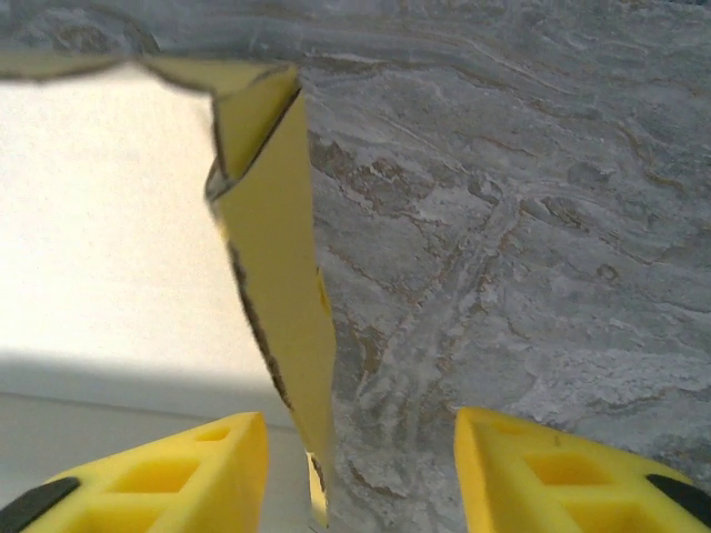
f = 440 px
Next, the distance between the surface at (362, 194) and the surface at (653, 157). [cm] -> Approximately 23.0 centimeters
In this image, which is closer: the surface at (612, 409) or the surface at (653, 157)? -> The surface at (612, 409)
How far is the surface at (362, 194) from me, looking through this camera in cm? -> Approximately 32.6 centimeters
